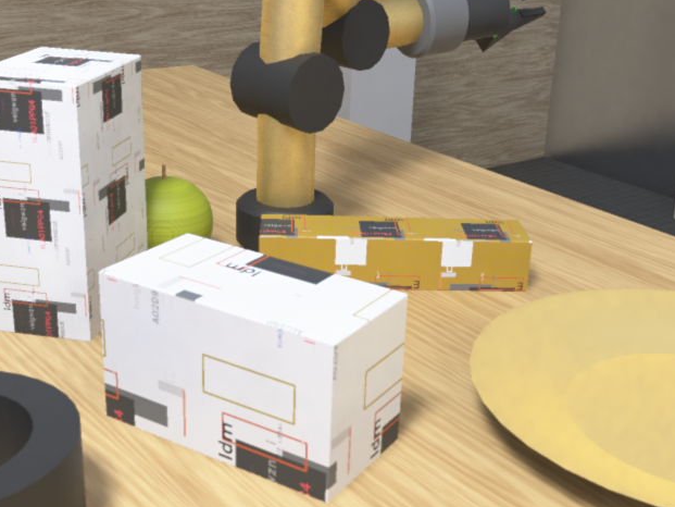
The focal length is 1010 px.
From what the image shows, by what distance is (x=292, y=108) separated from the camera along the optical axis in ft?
2.267

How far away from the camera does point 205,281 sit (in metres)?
0.486

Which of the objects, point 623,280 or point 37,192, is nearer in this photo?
point 37,192

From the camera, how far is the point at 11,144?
0.565m

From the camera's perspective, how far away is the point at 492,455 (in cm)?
50.1

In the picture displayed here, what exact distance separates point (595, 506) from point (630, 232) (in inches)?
15.66

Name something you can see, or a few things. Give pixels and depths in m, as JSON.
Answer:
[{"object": "box", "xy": [54, 184], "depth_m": 0.568}]

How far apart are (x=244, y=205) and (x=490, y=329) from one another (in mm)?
235

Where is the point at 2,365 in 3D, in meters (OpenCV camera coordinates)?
(-0.187, 0.062, 0.572)

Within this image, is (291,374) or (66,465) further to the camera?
(291,374)

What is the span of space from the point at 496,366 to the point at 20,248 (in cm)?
27.9

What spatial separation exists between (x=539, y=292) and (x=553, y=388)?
0.495 feet

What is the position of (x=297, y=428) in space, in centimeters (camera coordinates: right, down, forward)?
(-1.8, 7.8, 45.5)

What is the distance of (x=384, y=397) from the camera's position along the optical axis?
1.593 feet

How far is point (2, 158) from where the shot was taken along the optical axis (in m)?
0.569

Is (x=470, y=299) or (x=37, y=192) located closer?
(x=37, y=192)

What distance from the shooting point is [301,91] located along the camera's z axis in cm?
69.3

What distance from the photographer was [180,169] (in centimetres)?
93.1
